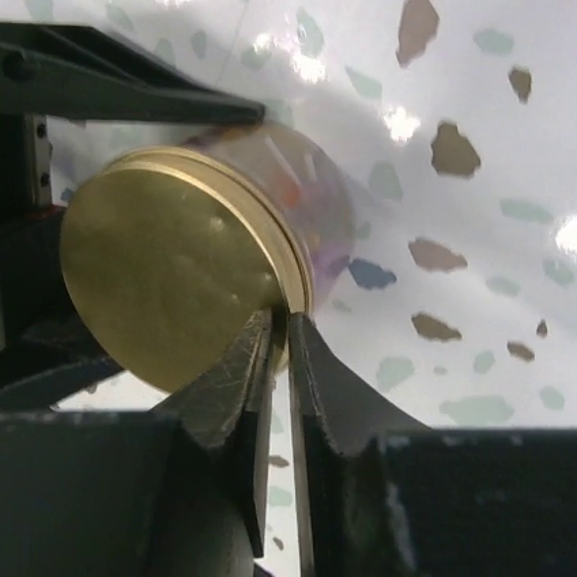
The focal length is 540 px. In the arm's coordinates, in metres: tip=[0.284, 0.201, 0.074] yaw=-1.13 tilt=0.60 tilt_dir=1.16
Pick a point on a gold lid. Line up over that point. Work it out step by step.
Gold lid: pixel (174, 249)
Where the gripper would land: (328, 265)
Offset right in the image ≈ -0.032 m
Offset up in the image ≈ 0.017 m
Image right, in the arm's axes = (cos(yaw), sin(yaw)) = (cos(-1.13), sin(-1.13)) = (0.427, -0.904)
Image up, in the arm's axes = (-sin(yaw), cos(yaw)) = (0.904, 0.427)
Move = offset right × image right + offset up × image up = -0.032 × (0.427, -0.904) + 0.017 × (0.904, 0.427) = (0.002, 0.036) m
Target = tip + move = (0.284, 0.201) + (0.002, 0.036) = (0.286, 0.237) m
Distance to move = √(0.002² + 0.036²) = 0.036 m
Lined up to begin with (within 0.02 m)? 0.036 ≥ 0.02, so no
